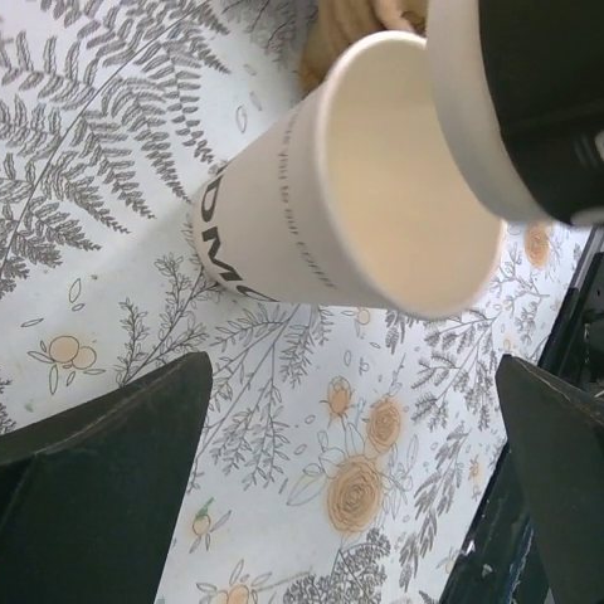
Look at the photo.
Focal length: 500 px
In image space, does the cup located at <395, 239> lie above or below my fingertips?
In the image, the cup located at <395, 239> is above the fingertips.
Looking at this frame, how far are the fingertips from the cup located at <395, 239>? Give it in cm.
I estimate 5.5 cm.
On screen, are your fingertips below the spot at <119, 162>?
Yes.
